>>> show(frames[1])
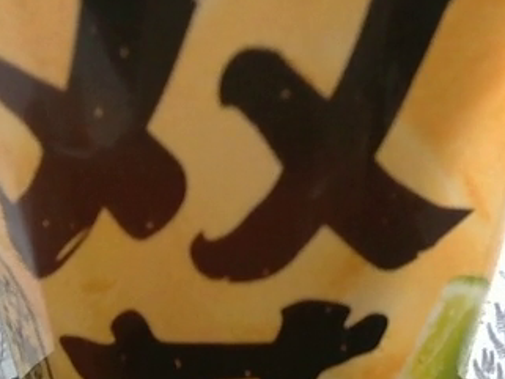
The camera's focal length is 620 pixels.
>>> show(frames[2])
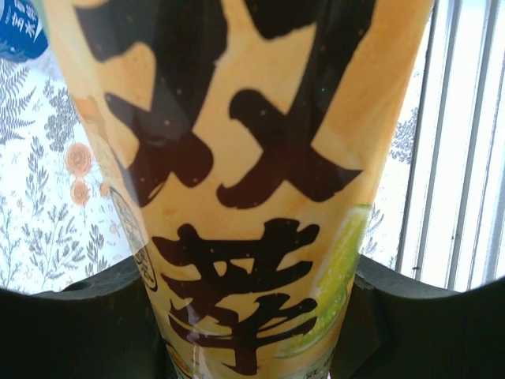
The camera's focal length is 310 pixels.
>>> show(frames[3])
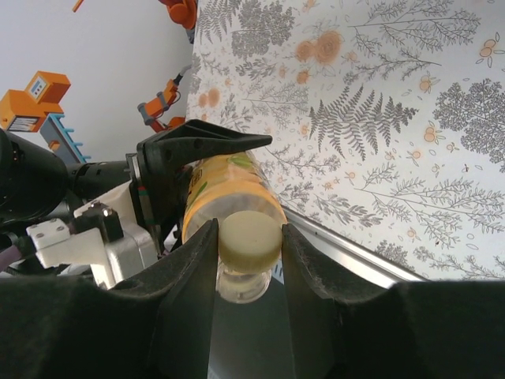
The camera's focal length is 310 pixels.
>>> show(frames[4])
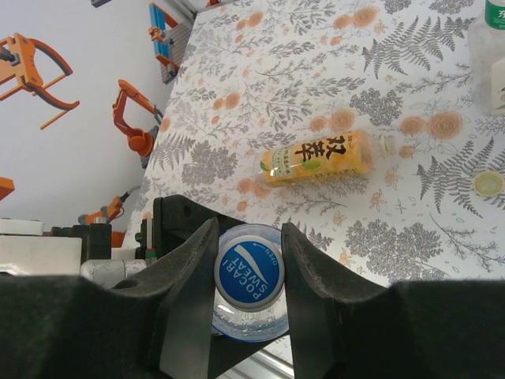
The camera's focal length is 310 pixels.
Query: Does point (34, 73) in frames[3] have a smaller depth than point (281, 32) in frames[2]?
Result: nope
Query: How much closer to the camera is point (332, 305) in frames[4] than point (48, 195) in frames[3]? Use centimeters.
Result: 16.9 centimetres
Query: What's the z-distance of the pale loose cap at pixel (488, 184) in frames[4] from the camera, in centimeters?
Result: 36.8 centimetres
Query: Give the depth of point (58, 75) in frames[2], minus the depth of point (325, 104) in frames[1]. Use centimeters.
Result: 33.7 centimetres
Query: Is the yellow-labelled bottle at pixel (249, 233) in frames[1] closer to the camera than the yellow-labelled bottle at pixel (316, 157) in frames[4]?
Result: yep
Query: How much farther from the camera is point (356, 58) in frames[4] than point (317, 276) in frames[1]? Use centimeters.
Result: 46.5 centimetres
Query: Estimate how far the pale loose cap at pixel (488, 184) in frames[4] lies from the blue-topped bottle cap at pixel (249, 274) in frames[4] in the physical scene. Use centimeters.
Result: 37.6 centimetres
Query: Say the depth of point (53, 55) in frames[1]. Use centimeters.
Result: 4.8 centimetres
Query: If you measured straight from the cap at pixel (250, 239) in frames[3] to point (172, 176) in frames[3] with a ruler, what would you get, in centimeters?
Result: 10.7 centimetres
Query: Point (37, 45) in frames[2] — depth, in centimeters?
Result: 29.4 centimetres
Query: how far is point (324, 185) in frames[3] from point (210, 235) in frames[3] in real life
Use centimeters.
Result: 36.9 centimetres
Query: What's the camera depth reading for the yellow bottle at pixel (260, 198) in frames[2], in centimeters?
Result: 5.4 centimetres
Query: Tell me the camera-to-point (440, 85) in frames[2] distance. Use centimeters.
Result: 28.7 centimetres
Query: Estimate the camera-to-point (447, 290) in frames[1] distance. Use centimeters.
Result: 6.1 centimetres
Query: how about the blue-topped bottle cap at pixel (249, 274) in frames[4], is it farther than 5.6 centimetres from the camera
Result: yep
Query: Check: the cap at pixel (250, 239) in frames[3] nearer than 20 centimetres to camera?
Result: yep
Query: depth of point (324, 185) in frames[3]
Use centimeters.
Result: 46.9 centimetres
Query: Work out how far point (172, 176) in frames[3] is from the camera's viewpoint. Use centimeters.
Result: 22.5 centimetres
